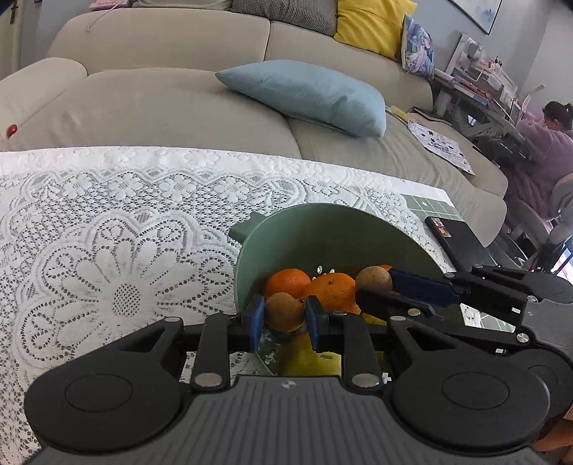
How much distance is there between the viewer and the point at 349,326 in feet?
0.31

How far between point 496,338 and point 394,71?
140.6 centimetres

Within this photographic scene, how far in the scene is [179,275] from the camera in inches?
9.45

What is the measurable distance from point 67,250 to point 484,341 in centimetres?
34.6

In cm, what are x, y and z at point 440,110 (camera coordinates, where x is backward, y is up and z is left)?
(-128.4, 77.8, -91.7)

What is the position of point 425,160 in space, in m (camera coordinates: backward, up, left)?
(-0.727, 0.244, -0.428)

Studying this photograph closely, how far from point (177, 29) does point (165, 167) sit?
86.0cm

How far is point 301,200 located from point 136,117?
0.38 m

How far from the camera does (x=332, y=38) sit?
95.7cm

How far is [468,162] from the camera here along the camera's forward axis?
90.2 centimetres

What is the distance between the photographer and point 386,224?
9.97 inches

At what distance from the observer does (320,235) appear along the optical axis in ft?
0.84

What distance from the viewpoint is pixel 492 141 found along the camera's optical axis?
111.6 cm

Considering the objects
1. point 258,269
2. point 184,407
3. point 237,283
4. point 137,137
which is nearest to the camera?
point 184,407

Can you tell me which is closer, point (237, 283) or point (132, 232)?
point (237, 283)

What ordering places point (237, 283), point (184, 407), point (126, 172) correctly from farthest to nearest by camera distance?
point (126, 172) → point (237, 283) → point (184, 407)

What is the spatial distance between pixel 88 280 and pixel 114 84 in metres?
0.66

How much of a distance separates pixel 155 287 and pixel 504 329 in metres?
0.49

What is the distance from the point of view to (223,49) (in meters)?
0.84

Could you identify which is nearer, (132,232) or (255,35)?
(132,232)

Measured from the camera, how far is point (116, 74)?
0.62 metres

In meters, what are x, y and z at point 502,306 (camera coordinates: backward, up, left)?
(-0.119, -0.040, -0.129)

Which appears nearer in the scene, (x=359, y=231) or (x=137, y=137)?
(x=359, y=231)
